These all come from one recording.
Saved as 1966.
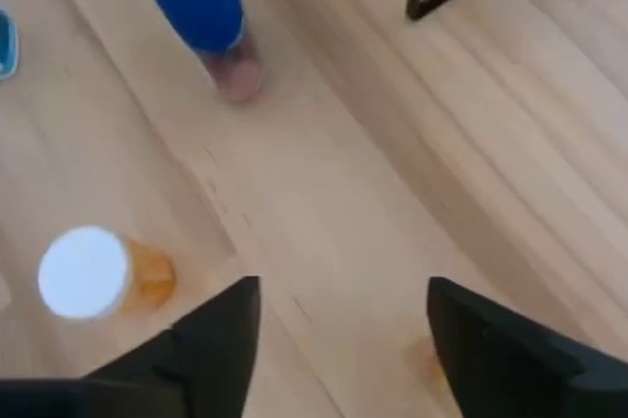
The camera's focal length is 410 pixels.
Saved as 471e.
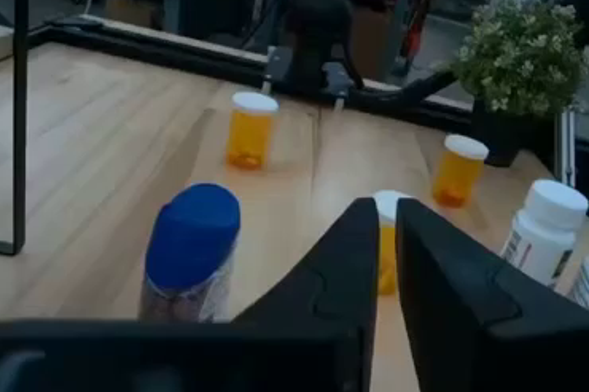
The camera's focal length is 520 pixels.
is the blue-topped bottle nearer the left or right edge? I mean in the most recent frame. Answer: left
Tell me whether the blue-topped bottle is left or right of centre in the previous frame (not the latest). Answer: left
